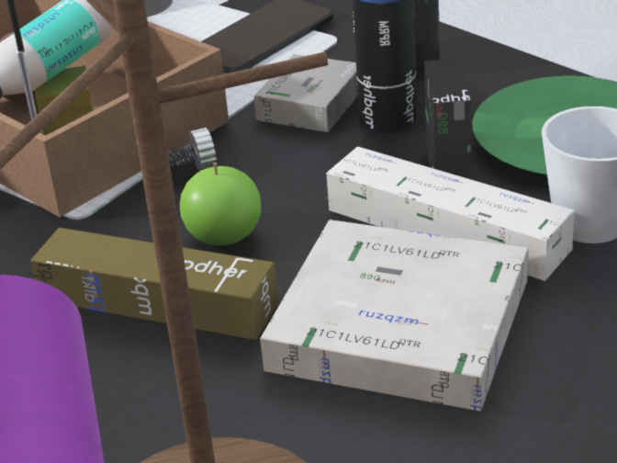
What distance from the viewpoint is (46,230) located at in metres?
1.106

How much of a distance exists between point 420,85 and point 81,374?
77.9 cm

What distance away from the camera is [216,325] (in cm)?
97.2

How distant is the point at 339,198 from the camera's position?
3.560 feet

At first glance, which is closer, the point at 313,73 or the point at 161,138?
the point at 161,138

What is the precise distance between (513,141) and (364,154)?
14.7cm

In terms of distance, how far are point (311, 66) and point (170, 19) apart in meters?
0.802

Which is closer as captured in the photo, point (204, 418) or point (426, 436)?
point (204, 418)

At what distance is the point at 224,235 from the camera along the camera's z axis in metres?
1.041

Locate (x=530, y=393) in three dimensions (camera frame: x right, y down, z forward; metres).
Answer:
(0.151, 0.110, 0.901)

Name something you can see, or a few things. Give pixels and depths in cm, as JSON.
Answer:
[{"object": "box", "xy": [135, 284], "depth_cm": 97.7}, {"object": "cup", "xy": [595, 180], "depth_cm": 99.3}]

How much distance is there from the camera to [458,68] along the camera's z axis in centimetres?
110.2

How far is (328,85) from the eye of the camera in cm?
122.0

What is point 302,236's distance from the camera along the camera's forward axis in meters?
1.072

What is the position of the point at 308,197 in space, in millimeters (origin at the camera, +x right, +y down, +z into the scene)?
(0, -29, 1119)

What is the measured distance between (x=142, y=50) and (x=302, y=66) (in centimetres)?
8.0

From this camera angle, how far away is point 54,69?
1.191 meters

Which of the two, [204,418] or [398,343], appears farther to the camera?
[398,343]
